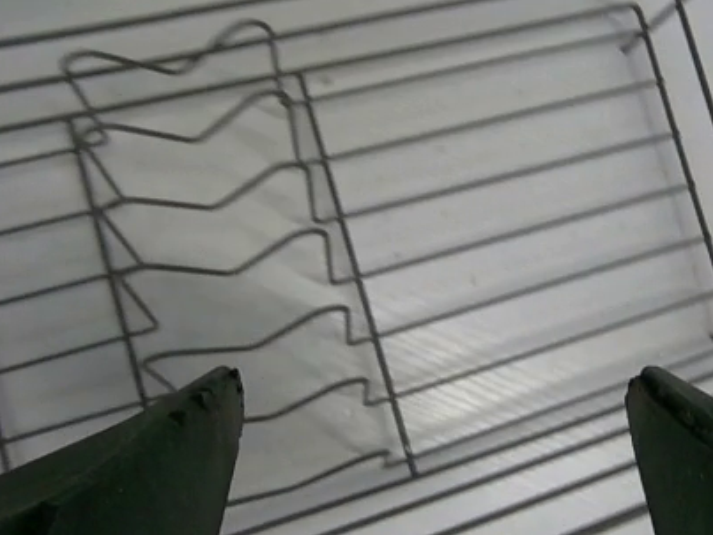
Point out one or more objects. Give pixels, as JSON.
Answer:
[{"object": "dark wire dish rack", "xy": [398, 195]}]

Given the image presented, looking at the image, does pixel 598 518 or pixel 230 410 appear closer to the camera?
pixel 230 410

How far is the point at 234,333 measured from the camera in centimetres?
34.9

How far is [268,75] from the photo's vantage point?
36.5 centimetres

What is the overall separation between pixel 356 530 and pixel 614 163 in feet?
0.79

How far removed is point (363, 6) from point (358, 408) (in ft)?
0.70

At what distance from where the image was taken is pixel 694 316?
1.226 feet

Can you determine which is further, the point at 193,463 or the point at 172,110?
the point at 172,110

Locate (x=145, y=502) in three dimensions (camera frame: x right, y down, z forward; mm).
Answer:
(-30, 34, 104)

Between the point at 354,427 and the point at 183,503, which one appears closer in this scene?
the point at 183,503

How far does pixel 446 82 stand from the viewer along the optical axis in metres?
0.38

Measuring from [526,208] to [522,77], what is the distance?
7.4cm

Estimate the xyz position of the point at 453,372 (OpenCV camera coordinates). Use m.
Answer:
(0.051, 0.055, 0.359)

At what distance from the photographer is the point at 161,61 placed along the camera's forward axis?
0.36m

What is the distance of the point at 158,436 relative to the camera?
0.11m

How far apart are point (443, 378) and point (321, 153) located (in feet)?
0.43

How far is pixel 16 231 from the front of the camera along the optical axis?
1.121ft

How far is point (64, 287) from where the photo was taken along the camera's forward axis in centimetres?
34.2
